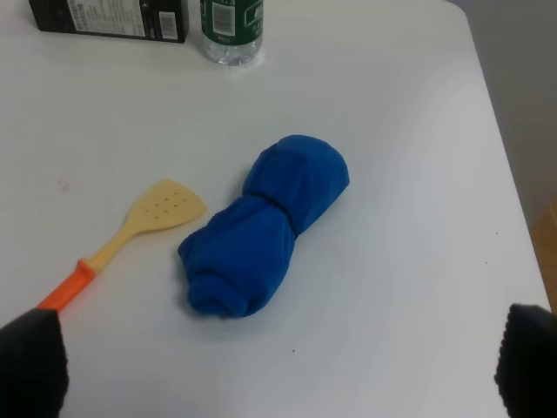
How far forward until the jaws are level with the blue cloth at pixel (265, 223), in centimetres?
24.3
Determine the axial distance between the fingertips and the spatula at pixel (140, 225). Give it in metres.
0.281
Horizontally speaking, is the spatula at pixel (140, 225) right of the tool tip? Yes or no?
no
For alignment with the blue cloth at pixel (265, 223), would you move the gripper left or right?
left
